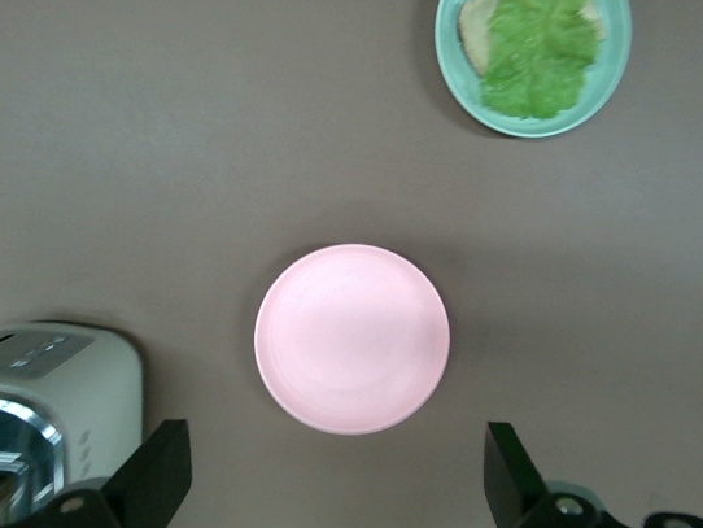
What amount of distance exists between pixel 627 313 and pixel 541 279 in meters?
0.11

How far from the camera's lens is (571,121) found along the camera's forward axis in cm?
51.5

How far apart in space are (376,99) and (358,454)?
387mm

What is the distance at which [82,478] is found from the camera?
39.2 centimetres

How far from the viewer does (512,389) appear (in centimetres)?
56.8

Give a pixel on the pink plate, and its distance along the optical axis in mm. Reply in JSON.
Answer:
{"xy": [353, 339], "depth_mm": 537}

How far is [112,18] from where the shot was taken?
0.48 metres

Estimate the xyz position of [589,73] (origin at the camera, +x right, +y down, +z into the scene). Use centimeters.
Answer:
(24.7, -19.8, 50.9)

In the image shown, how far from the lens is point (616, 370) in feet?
1.88

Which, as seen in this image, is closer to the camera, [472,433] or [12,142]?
[12,142]

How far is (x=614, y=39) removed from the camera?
50.2 centimetres

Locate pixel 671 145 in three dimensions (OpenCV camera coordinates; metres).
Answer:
(0.355, -0.131, 0.542)

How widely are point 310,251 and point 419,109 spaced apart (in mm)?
185

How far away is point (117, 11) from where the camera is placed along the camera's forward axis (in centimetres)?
48.2

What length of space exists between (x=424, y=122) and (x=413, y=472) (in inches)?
15.35

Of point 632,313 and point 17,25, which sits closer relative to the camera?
point 17,25

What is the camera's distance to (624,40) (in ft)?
1.64
